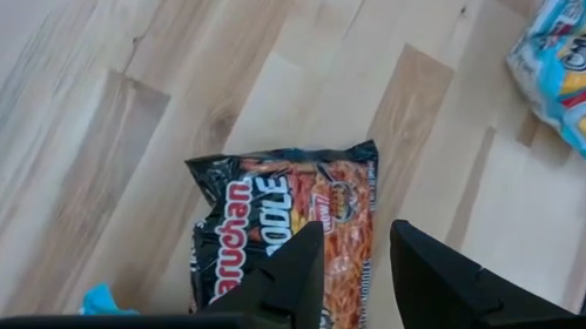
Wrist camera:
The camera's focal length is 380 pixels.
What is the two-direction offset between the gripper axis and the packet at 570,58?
16.9 cm right, then 4.1 cm up

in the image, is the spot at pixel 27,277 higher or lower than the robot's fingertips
lower

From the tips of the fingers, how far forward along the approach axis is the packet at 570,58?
approx. 18.9 cm

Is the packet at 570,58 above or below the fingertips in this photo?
above

